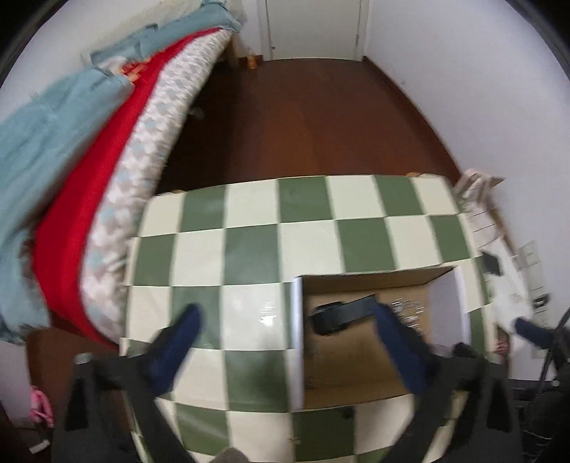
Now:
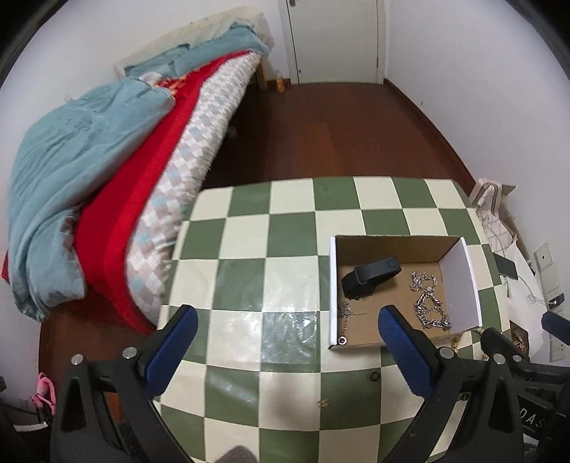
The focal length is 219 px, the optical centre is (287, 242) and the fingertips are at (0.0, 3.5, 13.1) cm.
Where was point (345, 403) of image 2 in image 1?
[318, 438]
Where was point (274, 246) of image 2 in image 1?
[231, 270]
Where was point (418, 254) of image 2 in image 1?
[401, 282]
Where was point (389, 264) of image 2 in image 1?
[365, 307]
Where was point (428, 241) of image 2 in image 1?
[414, 272]
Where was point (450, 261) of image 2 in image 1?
[438, 287]
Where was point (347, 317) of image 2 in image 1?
[316, 356]
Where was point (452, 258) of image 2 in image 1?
[442, 285]
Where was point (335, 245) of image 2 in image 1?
[301, 284]
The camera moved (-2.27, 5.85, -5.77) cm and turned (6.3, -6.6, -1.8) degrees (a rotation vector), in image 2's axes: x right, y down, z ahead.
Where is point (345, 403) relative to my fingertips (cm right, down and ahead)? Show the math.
Match in image 1: (318, 438)
Lens distortion: too large to triangulate
Estimated depth ~ 20.6 cm
Right of the camera ~ 7.1 cm
Down from the camera ~ 19.6 cm
Offset = (right, down, depth) - fingertips = (7.1, 19.6, 20.6) - (0.0, 3.5, 13.1) = (7.1, 16.1, 7.5) cm
Between the fingers? no
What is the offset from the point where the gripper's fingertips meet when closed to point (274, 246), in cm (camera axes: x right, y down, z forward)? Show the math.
Match in image 1: (231, 270)
Lens distortion: small
Without the rotation = (231, 270) rotated by (-6.3, 6.6, 1.8) degrees = (255, 293)
Shift in y = 293 - 246 = 47 px
Pixels from centre = 293 - 242 = 51 px
Depth = (focal length * move down - pixels from centre * move ahead) / shift = (219 * 5.85 - 51 * (-5.77)) / 47 = (1281.15 - (-294.27)) / 47 = 1575.42 / 47 = 33.5 cm
Right of the camera = (x - centre x) * depth / focal length = (274 - 287) * 33.5 / 219 = -2.0 cm
Down from the camera = (y - centre y) * depth / focal length = (246 - 242) * 33.5 / 219 = 0.6 cm
Offset = (right, down, depth) - fingertips = (-2.0, 0.6, 33.5) - (0.0, 3.5, 13.1) = (-2.0, -2.9, 20.4) cm
Between the fingers? no
